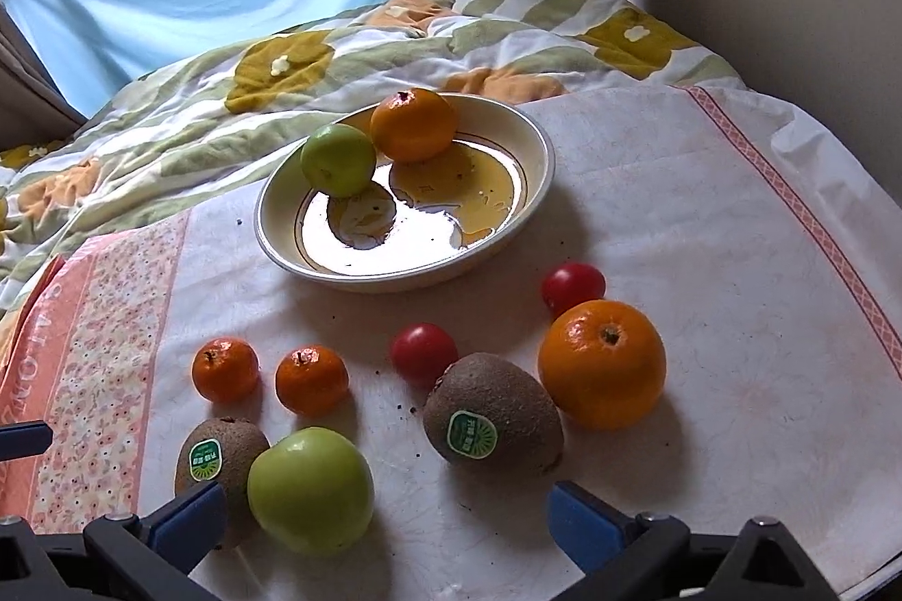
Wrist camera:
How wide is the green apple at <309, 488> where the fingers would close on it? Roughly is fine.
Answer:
5 cm.
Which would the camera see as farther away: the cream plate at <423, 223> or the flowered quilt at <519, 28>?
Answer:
The flowered quilt.
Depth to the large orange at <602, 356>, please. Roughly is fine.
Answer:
20 cm.
